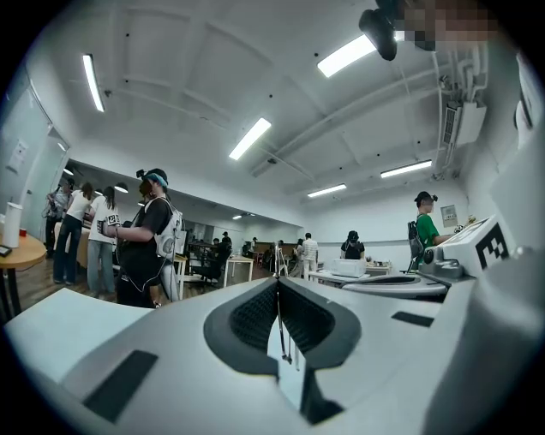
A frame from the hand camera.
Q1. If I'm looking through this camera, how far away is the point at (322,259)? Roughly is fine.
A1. Estimated at 4.3 metres.

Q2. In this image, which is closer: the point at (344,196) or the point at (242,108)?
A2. The point at (242,108) sits closer.

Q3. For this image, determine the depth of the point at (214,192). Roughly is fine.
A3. Roughly 3.3 metres from the viewpoint.

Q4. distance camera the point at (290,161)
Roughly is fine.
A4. Roughly 3.4 metres.

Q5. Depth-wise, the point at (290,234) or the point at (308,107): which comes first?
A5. The point at (308,107), by the look of it.

